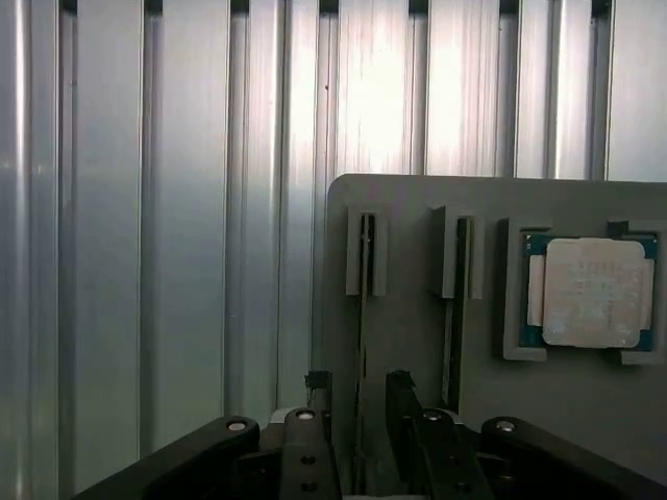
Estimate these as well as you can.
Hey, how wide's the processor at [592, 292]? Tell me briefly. The span of the processor at [592, 292] from edge to edge is 5.0cm.
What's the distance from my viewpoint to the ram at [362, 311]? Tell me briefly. The distance from the camera to the ram at [362, 311] is 15.7cm.
